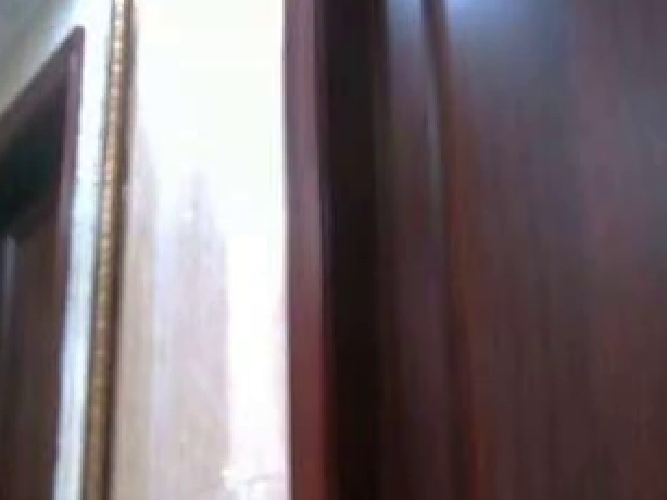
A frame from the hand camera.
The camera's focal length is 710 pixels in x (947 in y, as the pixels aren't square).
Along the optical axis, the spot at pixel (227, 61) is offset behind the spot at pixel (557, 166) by 35 centimetres.
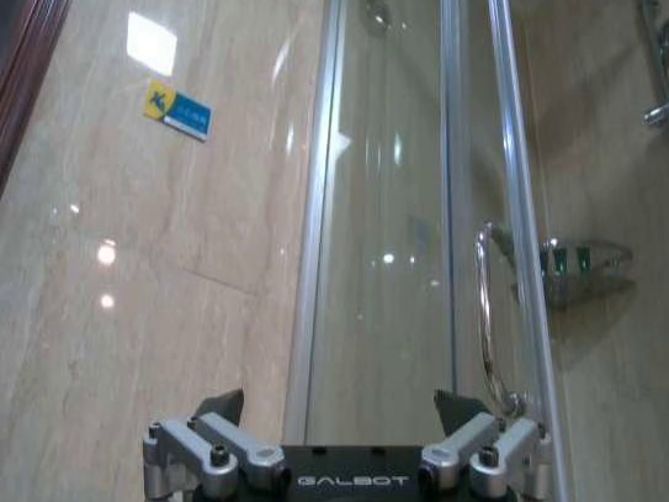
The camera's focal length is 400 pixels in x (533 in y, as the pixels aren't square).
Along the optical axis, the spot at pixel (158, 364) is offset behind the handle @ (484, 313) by 21 centimetres.
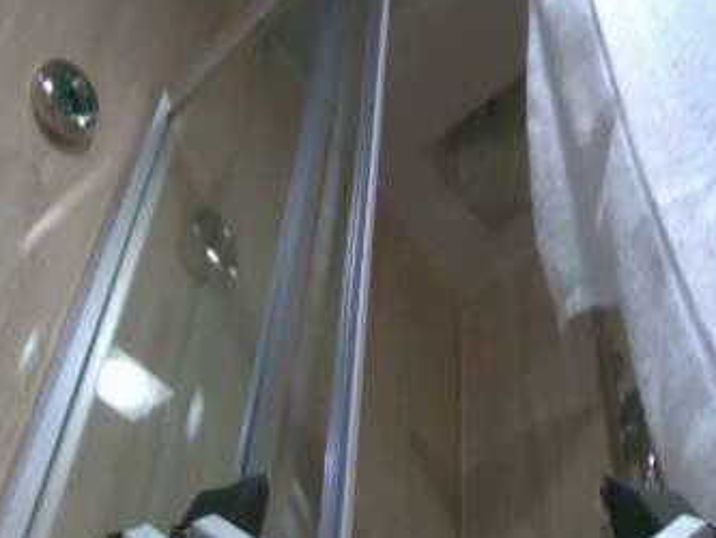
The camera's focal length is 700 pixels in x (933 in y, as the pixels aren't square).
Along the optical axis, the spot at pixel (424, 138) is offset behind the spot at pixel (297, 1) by 43 centimetres.
